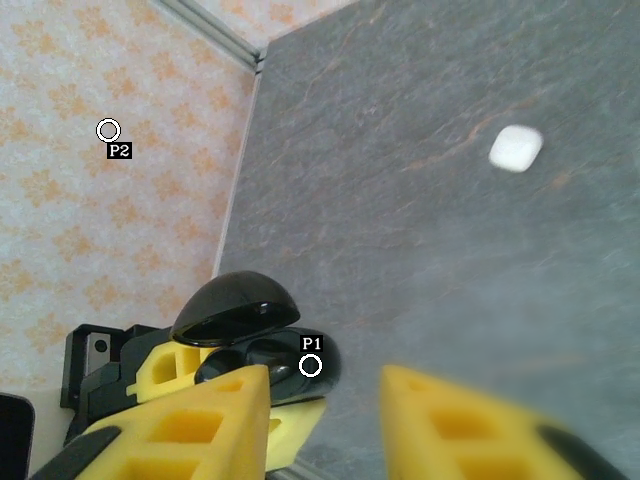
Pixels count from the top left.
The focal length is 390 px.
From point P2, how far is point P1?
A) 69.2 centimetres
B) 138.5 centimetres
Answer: A
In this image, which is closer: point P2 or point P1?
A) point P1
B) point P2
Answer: A
